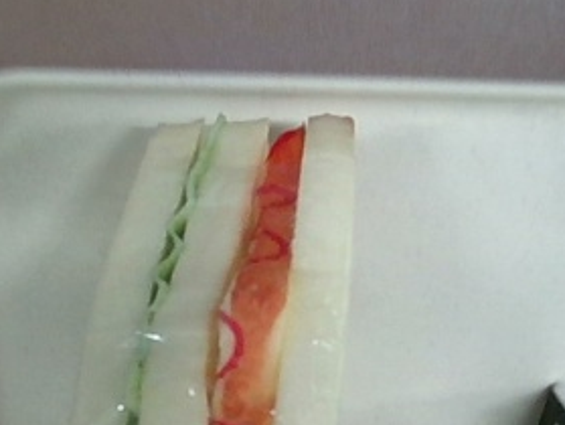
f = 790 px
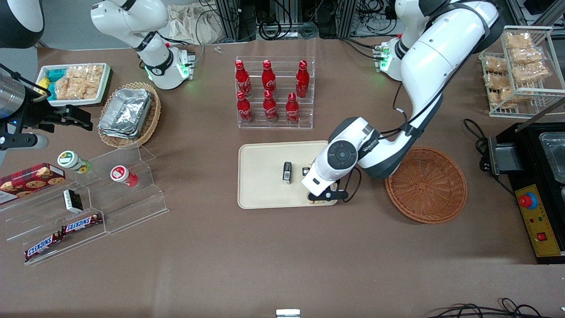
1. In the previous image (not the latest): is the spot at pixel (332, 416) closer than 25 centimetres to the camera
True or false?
True.
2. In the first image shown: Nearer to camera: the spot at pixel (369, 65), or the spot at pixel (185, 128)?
spot at pixel (185, 128)
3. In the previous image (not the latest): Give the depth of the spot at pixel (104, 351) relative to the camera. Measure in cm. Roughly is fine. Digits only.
15
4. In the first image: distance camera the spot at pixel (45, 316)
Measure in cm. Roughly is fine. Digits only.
22
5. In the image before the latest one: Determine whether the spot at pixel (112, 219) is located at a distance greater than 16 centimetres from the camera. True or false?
True.
